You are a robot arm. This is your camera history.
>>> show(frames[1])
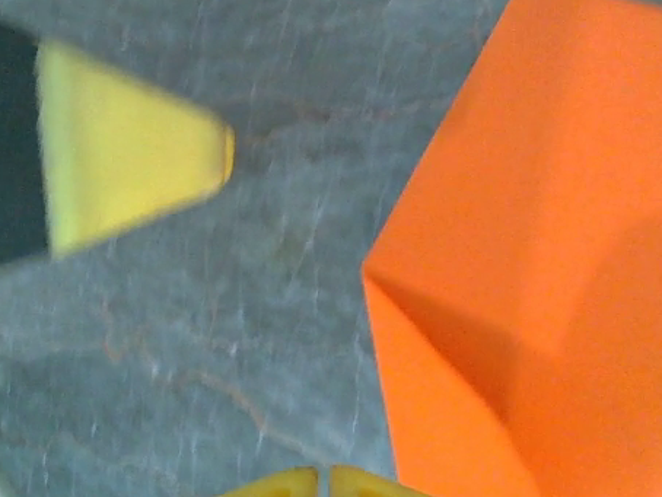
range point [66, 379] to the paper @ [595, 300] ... 0.214 m
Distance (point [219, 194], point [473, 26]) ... 0.105 m
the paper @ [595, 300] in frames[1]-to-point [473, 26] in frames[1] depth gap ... 0.030 m
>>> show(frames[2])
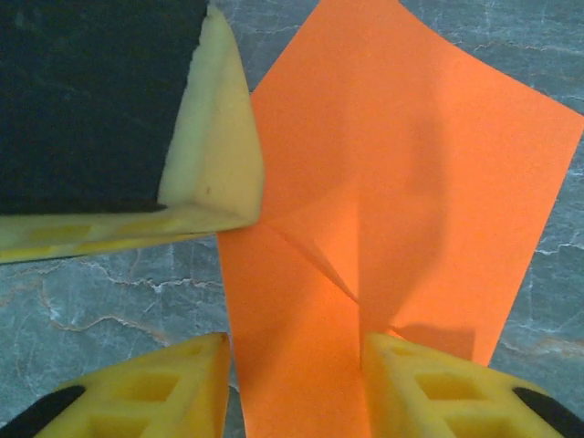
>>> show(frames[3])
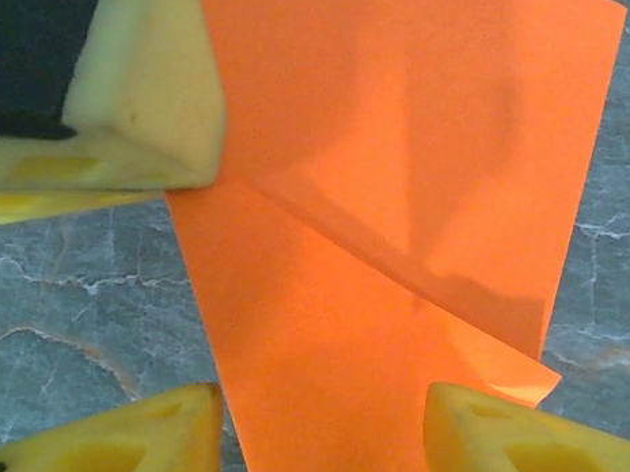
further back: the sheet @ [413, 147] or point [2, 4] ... the sheet @ [413, 147]
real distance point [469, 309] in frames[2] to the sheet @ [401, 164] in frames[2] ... 0.052 m
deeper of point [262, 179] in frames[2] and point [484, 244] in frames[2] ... point [484, 244] in frames[2]
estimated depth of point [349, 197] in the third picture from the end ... 0.187 m
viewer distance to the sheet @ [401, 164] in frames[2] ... 0.124 m
